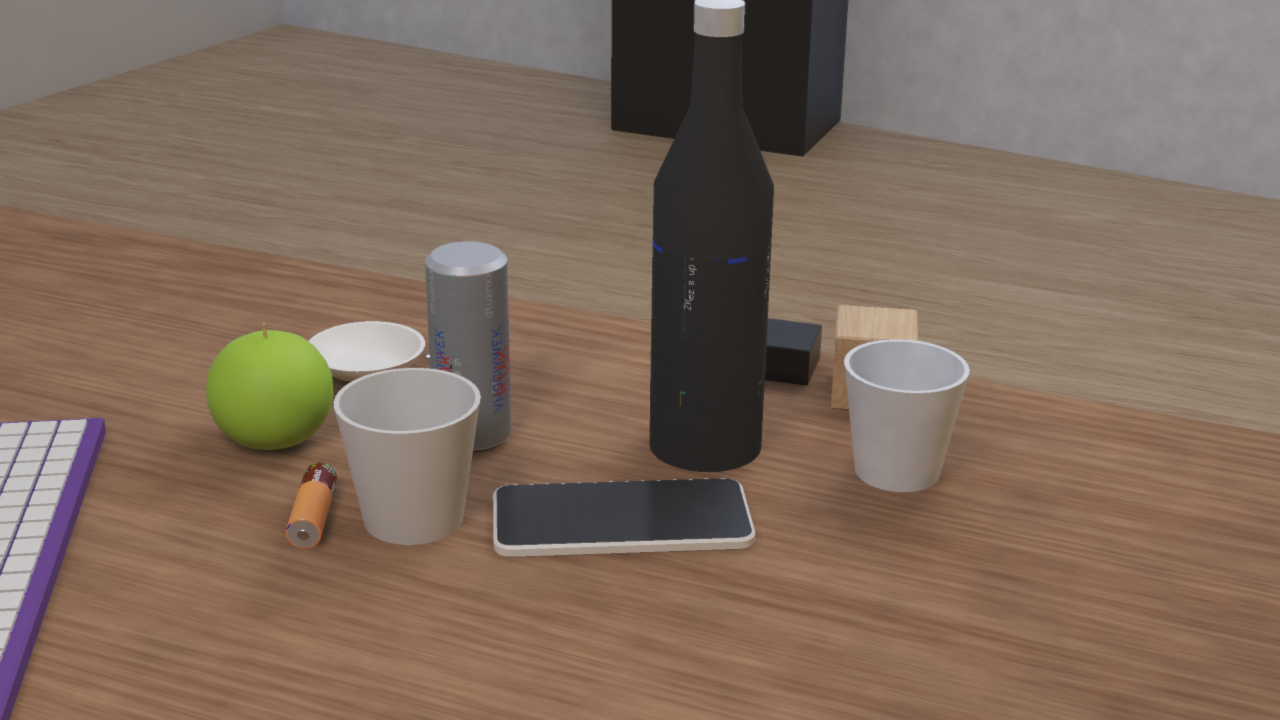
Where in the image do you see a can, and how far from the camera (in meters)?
(472, 329), 1.068 meters

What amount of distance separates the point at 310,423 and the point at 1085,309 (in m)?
2.326

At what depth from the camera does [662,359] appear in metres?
1.072

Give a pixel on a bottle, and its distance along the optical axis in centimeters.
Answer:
[711,265], 102.8 centimeters

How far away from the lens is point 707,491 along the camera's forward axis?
1051mm

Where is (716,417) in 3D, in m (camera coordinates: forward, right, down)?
(1.073, 0.049, 0.037)

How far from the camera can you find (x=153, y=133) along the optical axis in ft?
13.335

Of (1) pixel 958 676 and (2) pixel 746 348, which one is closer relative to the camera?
(1) pixel 958 676

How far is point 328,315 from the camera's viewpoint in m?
1.312

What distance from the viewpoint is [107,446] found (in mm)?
1113

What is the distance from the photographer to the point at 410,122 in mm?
4170

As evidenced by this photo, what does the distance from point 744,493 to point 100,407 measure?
0.459 metres

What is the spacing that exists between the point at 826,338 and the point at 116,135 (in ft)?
6.502

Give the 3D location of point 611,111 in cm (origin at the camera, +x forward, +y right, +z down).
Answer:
(410.5, -7.1, -61.5)

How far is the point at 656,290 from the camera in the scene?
106.0 cm

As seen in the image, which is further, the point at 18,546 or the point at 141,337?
the point at 141,337

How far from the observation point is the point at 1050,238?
349.0 centimetres

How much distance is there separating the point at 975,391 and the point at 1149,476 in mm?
154
